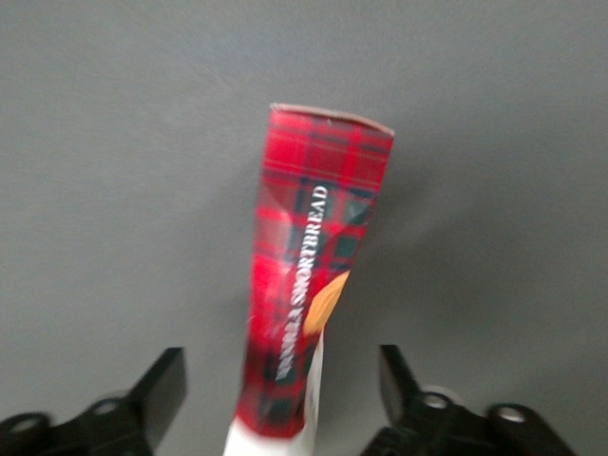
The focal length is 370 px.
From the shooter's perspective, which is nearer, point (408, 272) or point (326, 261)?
point (326, 261)

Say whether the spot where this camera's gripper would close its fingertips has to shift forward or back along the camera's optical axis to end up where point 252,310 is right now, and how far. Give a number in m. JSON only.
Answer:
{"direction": "back", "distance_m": 0.026}

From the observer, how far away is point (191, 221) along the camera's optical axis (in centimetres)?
22.7

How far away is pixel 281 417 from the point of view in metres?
0.140

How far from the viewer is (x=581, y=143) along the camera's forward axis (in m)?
0.215

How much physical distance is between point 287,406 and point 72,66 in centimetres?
21.1

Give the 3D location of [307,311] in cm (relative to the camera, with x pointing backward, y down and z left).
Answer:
(-12.9, 2.7, 0.0)

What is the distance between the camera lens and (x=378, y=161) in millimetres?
120

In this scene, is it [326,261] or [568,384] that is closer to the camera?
[326,261]

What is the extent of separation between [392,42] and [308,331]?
0.162m

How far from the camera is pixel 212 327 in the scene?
24.6 centimetres

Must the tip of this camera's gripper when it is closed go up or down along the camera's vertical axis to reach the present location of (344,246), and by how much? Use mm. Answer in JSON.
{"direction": "up", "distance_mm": 48}

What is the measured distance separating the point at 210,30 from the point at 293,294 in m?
0.157

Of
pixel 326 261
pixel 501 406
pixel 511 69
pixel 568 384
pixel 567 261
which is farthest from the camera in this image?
pixel 568 384

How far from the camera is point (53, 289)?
0.239 m

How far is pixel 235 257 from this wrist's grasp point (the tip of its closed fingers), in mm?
85

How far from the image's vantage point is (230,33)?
0.200 meters

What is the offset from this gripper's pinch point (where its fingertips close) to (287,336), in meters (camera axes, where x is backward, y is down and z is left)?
(0.033, -0.016, -0.005)

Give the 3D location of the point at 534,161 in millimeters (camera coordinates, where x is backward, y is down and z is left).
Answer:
(-218, -43, -135)

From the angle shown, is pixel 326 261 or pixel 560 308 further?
pixel 560 308

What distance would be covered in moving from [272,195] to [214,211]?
0.371 ft

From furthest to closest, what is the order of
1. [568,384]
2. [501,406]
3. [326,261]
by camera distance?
[568,384] → [326,261] → [501,406]

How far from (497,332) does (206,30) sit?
259mm

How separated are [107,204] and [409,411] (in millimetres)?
205

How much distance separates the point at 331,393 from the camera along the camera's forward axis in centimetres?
25.9

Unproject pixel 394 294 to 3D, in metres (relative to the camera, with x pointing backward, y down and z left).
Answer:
(-0.239, 0.040, -0.057)

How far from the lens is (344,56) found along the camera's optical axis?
20.3 centimetres
